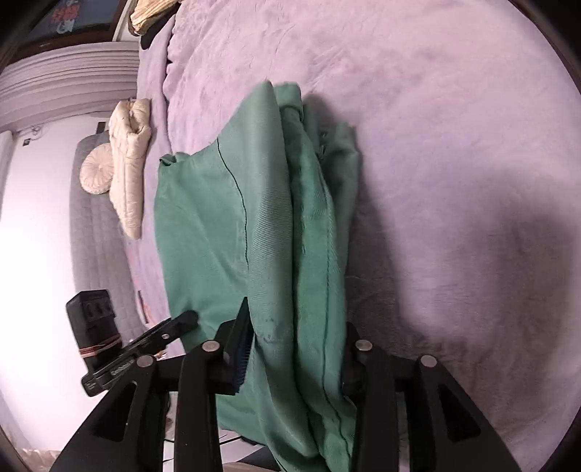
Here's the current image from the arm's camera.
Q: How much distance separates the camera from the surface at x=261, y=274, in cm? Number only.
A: 9.0
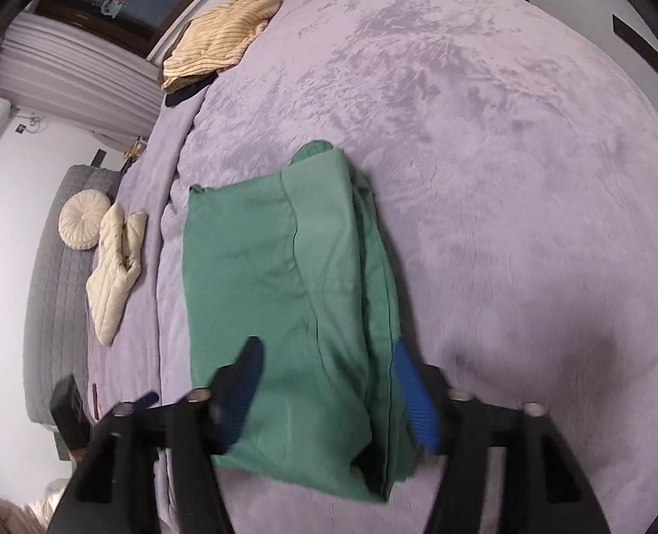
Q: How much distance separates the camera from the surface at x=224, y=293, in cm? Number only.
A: 25.6
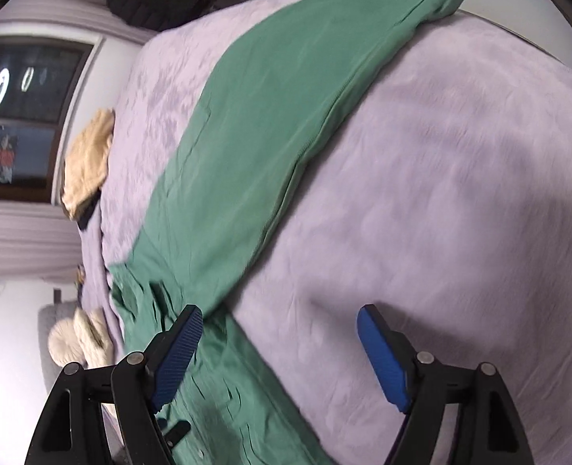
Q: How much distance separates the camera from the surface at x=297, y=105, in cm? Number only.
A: 15.6
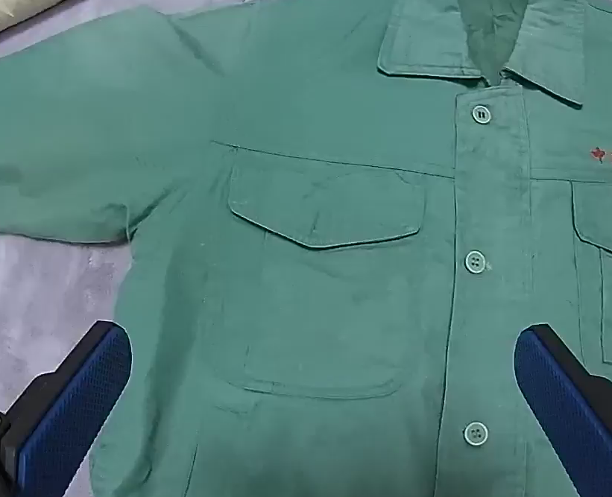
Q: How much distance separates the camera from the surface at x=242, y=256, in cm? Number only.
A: 31.1
